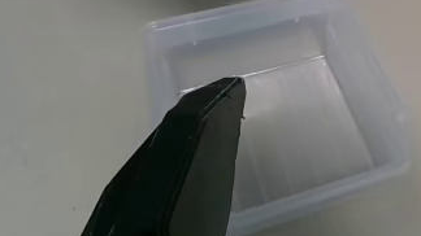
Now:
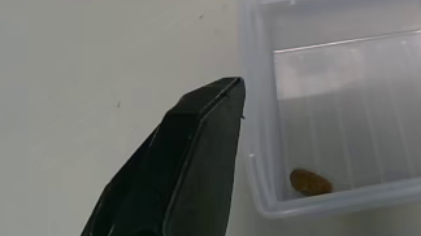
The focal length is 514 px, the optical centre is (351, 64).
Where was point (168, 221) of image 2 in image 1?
on the gripper
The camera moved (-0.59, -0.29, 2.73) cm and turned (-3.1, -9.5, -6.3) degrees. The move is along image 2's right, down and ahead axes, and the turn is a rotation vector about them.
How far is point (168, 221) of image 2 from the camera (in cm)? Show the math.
Same point in image 1: it moves with the camera, so can't triangulate
Estimated depth ~ 7.6 cm
